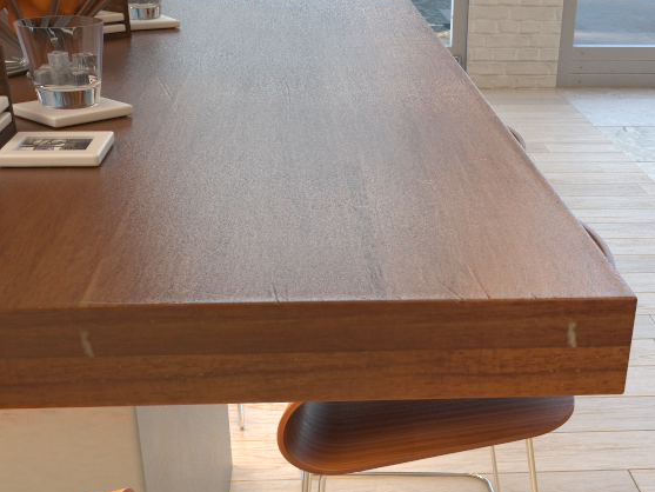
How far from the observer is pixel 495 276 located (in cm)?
72

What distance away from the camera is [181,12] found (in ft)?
6.61

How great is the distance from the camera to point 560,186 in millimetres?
4340

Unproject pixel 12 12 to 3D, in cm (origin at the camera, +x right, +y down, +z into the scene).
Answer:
(-40, -29, 142)

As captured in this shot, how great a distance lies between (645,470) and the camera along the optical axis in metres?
2.19

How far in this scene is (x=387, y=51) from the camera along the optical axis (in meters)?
1.62

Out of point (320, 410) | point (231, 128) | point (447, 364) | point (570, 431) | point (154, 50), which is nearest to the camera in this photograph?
point (447, 364)

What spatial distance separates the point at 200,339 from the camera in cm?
68

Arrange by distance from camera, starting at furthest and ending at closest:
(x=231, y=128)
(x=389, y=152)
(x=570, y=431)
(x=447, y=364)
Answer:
(x=570, y=431) > (x=231, y=128) > (x=389, y=152) > (x=447, y=364)

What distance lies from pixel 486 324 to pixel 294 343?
0.13m

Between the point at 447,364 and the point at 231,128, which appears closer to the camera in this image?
the point at 447,364

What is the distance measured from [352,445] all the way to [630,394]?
156 centimetres

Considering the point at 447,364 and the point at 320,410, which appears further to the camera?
the point at 320,410

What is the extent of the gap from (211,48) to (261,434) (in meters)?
1.03

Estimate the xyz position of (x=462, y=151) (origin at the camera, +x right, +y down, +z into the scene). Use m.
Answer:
(0.13, -0.09, 1.05)

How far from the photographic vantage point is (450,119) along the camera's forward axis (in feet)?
3.89

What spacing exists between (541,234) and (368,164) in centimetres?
25

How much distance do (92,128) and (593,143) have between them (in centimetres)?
421

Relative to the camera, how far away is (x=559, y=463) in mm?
2226

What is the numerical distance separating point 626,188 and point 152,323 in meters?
3.88

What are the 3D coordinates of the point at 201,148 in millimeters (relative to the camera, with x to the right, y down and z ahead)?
(-122, -91, 1060)

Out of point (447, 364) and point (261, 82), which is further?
point (261, 82)

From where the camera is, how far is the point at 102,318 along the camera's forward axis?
0.68m
